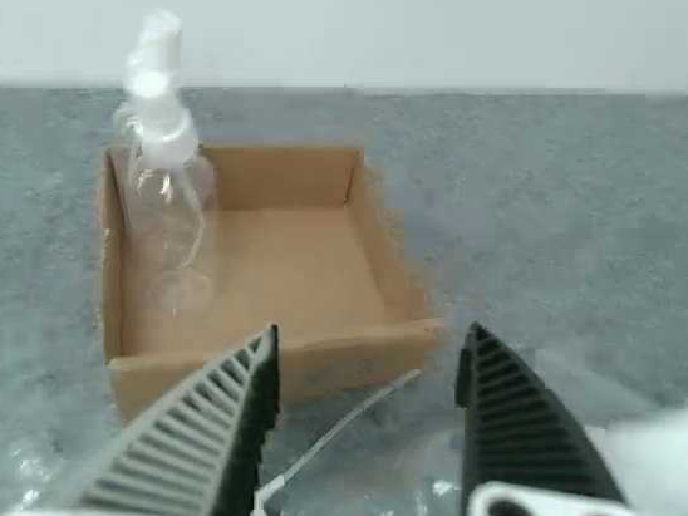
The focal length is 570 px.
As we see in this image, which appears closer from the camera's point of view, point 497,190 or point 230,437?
point 230,437

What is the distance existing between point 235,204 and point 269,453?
150 mm

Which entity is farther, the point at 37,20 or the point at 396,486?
the point at 37,20

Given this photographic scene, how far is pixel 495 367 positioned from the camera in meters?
0.10

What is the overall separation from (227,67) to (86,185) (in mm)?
178

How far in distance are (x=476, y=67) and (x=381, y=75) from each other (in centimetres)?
9.1

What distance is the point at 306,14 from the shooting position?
0.48 metres

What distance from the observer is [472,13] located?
0.51 m

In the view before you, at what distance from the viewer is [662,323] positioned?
33.2 cm

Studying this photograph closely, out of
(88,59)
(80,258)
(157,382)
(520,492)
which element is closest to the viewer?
(520,492)

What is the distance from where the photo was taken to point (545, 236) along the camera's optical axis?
0.36 m

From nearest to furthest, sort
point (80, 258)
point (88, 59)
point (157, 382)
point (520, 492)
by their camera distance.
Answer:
point (520, 492), point (157, 382), point (80, 258), point (88, 59)

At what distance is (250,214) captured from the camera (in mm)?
338

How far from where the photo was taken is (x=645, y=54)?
57.1cm

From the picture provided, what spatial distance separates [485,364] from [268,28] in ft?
1.42

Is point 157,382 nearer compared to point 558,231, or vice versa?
point 157,382

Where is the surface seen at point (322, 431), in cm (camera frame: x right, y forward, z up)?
(-1.0, 26.1, -7.9)

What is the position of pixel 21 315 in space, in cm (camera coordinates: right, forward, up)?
(-15.6, 27.6, -2.8)

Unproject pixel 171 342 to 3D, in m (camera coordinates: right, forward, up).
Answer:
(-0.085, 0.281, -0.042)

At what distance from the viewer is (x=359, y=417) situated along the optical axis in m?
0.27

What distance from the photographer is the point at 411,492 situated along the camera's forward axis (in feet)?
0.82

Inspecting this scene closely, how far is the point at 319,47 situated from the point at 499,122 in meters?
0.17

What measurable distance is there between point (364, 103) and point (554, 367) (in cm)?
22.3
